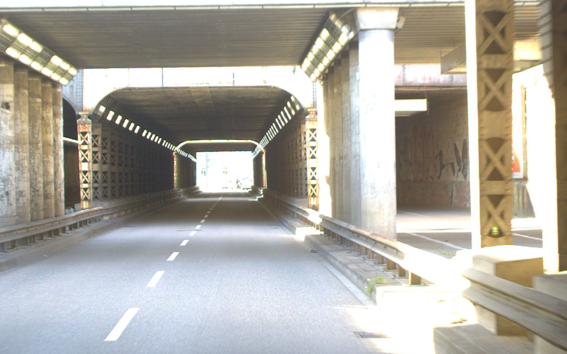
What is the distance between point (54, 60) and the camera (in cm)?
3110

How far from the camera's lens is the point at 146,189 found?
215 ft

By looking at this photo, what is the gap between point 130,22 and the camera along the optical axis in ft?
85.5

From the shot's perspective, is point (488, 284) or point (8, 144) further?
point (8, 144)

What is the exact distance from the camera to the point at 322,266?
24.1m

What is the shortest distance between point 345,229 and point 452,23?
5012 mm

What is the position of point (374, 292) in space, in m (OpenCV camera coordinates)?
(1.24, 1.56, 17.79)

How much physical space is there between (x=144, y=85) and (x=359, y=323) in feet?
102

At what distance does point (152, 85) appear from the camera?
4492 centimetres

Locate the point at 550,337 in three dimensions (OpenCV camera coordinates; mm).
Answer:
(1874, 1117, 9206)

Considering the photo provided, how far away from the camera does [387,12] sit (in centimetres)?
2427

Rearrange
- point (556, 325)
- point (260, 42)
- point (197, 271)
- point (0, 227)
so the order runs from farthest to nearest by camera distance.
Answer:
point (260, 42)
point (0, 227)
point (197, 271)
point (556, 325)

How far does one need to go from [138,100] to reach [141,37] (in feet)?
76.9

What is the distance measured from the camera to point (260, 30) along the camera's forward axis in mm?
27732

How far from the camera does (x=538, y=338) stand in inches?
422

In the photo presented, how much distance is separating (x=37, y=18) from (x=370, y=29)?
21.1 feet

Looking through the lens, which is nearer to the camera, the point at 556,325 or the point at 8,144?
the point at 556,325

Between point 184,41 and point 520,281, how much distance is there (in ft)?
63.7

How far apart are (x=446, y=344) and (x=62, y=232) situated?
22.3 metres

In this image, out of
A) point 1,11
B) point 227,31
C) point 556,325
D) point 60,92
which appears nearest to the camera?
point 556,325

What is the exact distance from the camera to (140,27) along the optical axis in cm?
2700

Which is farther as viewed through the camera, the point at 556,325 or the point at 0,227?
the point at 0,227

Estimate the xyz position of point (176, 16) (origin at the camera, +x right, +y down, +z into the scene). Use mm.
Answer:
(-2065, -3091, 25291)
